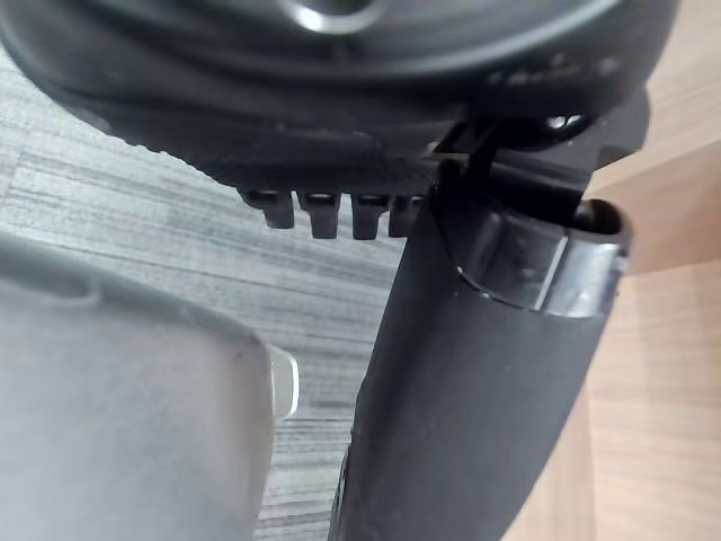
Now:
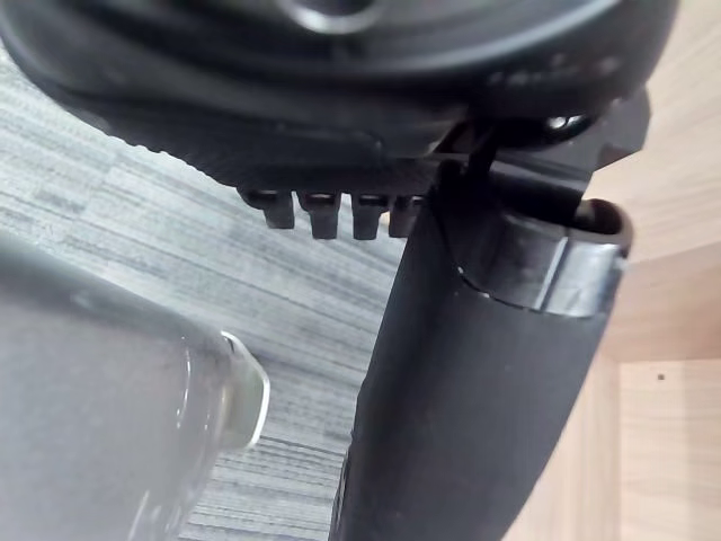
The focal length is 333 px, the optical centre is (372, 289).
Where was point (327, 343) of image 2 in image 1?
[296, 317]
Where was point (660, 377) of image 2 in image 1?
hidden
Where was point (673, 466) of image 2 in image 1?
[632, 372]
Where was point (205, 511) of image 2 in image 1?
hidden
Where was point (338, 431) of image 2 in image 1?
[323, 399]
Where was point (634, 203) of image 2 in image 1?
hidden
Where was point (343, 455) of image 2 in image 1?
[331, 420]
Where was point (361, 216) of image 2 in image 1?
on the gripper
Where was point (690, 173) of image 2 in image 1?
hidden
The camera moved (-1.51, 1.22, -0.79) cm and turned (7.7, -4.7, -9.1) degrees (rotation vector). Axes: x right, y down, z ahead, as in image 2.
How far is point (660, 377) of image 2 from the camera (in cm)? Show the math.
Same point in image 1: hidden, so can't triangulate
Depth by eye ≈ 61.6 cm
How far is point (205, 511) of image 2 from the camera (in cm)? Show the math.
Same point in image 1: hidden, so can't triangulate
Depth by eye ≈ 40.3 cm
